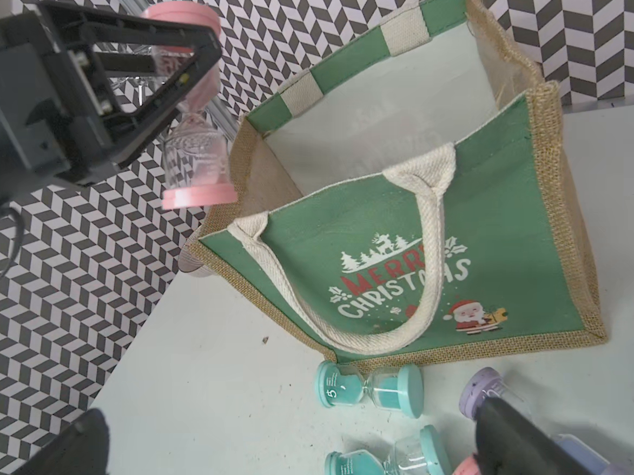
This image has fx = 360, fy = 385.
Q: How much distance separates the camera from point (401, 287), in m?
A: around 0.297 m
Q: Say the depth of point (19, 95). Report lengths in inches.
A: around 4.8 in
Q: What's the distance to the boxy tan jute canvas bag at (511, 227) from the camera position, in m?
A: around 0.259 m
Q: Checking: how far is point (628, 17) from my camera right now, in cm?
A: around 40.7 cm
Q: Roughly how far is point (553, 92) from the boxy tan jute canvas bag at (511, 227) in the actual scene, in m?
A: around 0.097 m
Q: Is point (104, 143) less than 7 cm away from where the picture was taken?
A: no
